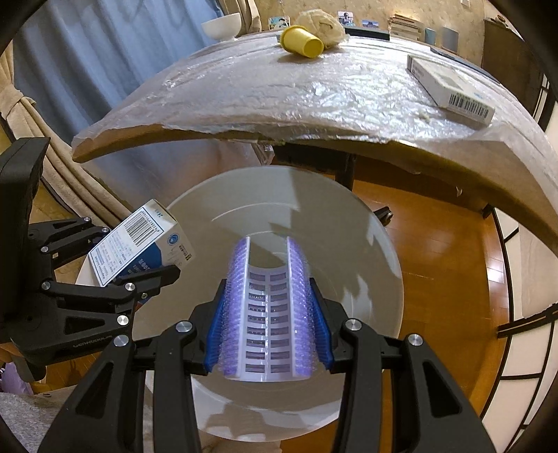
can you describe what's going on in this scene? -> a gripper with bluish-purple ribbed fingers is in front of a big round white container on a wooden floor, while a black device at the left has a small white box by it. above is a table with a shiny clear covering and a few things on top. there's blue and beige fabric hanging in the background.
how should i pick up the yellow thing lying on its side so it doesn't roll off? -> grip it gently around its sides
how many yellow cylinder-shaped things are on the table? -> there's one yellow cylinder-shaped thing on the table.
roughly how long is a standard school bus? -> a full-size school bus is usually around 35 to 40 feet long.
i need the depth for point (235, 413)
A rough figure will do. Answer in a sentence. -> From where the picture was taken, point (235, 413) is about 0.16m away.
